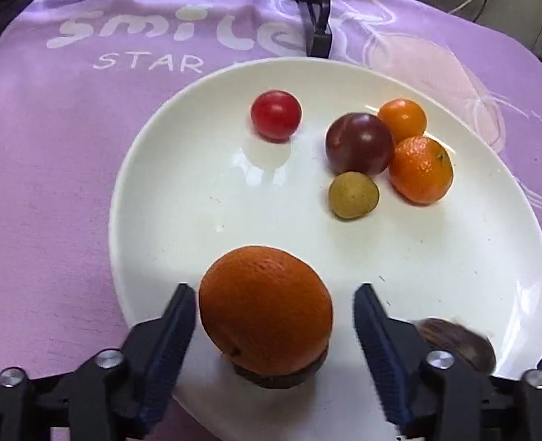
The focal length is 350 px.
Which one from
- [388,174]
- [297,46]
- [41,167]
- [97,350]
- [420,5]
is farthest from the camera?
[420,5]

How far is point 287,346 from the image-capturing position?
10.1 centimetres

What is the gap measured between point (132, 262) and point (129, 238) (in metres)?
0.01

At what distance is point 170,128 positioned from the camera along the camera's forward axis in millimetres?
179

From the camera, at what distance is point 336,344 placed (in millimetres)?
155

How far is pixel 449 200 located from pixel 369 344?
16.2cm

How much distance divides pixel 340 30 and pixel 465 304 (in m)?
0.29

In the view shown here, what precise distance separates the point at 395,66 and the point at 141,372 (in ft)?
1.06

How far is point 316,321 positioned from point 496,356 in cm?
13.5

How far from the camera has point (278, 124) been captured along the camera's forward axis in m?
0.20

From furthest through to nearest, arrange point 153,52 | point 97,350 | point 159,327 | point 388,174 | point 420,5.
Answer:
point 420,5
point 153,52
point 388,174
point 97,350
point 159,327

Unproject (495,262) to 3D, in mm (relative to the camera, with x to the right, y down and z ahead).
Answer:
(150, 30, 197)

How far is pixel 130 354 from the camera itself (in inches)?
3.11

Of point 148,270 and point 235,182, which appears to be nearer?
point 148,270

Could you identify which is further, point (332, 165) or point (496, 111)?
point (496, 111)

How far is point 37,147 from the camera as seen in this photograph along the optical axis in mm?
182

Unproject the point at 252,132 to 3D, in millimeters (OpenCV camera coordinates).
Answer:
(-12, -55, 213)

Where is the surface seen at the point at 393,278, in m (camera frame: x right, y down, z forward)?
(0.067, 0.032, 0.181)

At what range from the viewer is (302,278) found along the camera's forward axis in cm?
10.2

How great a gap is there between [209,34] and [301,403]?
0.927 ft

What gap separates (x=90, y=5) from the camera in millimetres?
275

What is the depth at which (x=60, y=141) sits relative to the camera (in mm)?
188

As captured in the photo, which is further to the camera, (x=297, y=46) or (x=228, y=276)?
(x=297, y=46)
